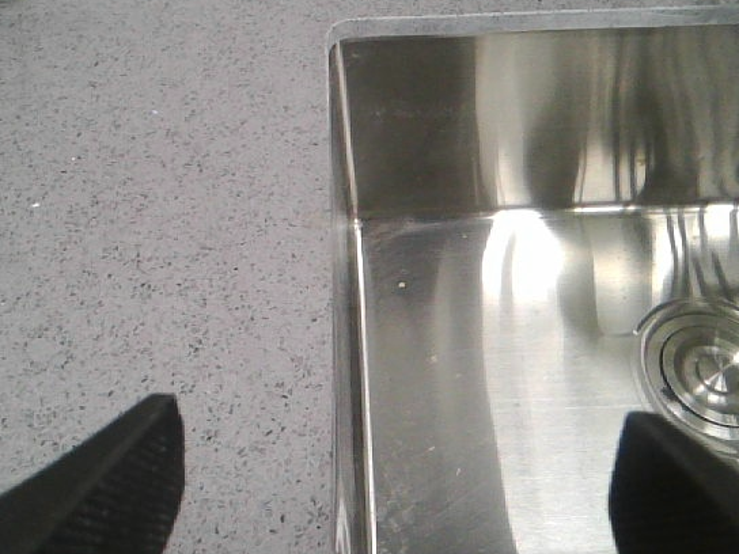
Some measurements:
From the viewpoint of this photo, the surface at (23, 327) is 31.3cm away.
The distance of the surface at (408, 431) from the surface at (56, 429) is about 26.3cm.
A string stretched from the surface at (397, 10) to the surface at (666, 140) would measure 25.1cm.
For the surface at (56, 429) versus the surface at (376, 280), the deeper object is the surface at (376, 280).
